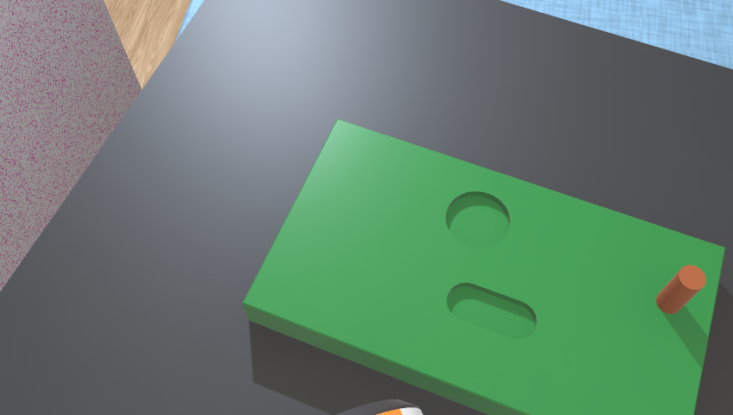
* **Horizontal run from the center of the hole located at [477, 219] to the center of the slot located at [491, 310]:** 39 mm
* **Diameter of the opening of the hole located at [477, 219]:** 26 mm
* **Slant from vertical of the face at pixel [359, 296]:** 90 degrees
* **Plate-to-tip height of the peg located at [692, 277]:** 24 mm
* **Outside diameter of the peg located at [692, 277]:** 10 mm
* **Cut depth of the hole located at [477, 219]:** 4 mm
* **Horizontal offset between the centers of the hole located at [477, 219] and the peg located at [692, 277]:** 79 mm
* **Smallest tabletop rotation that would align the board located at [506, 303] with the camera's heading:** 68 degrees
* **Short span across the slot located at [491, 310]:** 16 mm
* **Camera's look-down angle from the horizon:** 61 degrees
